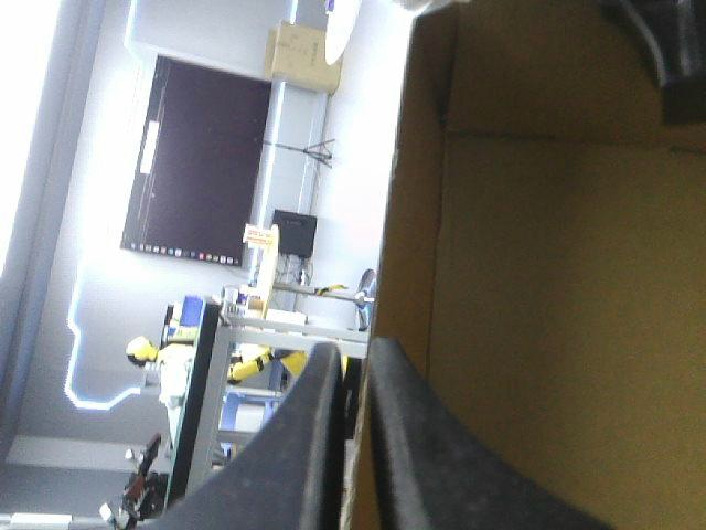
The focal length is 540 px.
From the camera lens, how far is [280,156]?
21.002 feet

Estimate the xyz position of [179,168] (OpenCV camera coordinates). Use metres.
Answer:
(-1.852, -0.758, 5.970)

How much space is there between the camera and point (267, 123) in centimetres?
632.8

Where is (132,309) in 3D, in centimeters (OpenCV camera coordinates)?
(-228.0, 76.0, 579.2)

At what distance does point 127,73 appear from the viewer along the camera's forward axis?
5.911 meters

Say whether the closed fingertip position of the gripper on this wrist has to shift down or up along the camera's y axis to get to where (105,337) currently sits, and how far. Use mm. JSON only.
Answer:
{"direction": "down", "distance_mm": 1003}

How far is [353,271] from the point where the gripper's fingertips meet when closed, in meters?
5.709

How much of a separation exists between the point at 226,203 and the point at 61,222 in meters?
1.658

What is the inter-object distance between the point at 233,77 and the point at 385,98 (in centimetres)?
183.1

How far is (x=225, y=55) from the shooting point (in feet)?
20.113

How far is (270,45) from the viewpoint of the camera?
6.264 meters

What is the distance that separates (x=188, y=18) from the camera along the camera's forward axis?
19.945 ft

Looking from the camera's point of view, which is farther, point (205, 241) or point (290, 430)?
point (205, 241)

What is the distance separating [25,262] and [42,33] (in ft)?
7.059

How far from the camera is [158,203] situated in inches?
232.24

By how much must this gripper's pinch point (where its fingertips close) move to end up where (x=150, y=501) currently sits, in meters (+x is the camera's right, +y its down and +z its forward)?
(-0.783, 1.010, 2.052)

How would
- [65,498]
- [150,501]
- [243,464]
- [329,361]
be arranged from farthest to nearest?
[65,498]
[150,501]
[329,361]
[243,464]

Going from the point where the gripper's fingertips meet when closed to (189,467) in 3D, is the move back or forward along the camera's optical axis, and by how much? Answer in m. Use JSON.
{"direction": "forward", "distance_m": 1.791}

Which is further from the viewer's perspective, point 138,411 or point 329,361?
point 138,411

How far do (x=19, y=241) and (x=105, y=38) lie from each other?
2.334 metres

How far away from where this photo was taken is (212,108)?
6115mm

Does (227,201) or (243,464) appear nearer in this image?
(243,464)

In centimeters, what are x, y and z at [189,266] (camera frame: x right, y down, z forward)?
(-174.1, 31.4, 595.3)

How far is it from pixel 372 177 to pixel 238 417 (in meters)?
2.929

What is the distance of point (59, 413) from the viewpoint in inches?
218.80

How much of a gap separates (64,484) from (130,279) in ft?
6.629

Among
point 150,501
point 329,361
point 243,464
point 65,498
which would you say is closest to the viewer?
point 243,464
